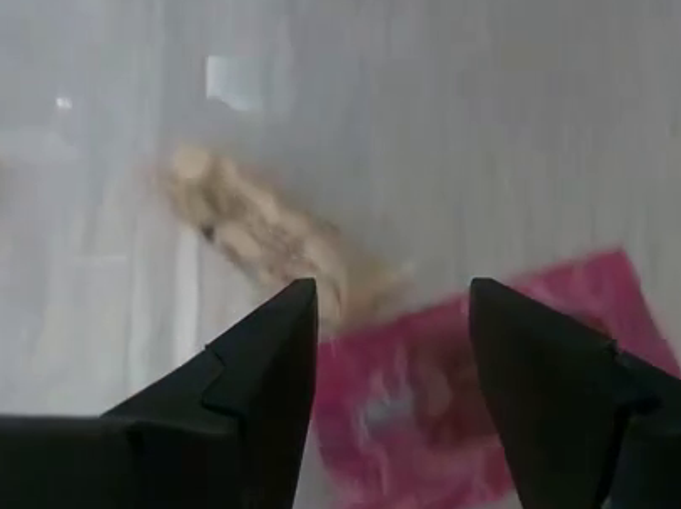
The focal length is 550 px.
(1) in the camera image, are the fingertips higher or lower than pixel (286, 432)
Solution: In the camera image, the fingertips appear higher than pixel (286, 432).
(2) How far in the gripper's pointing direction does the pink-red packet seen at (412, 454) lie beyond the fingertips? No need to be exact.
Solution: Still 0.02 m.
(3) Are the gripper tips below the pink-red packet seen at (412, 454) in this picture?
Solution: No.
